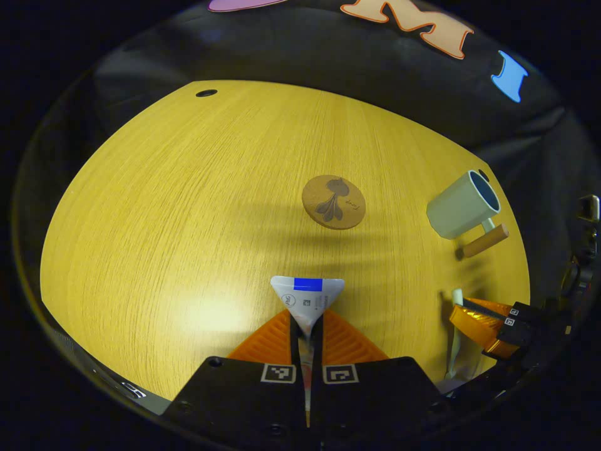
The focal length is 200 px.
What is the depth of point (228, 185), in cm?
21.0
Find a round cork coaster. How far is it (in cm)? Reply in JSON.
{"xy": [333, 202], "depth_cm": 23.5}
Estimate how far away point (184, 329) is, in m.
0.133
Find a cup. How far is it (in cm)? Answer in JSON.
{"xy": [464, 207], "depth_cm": 20.5}
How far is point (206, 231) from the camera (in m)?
0.181
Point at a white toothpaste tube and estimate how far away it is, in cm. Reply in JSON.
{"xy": [308, 295], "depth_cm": 12.6}
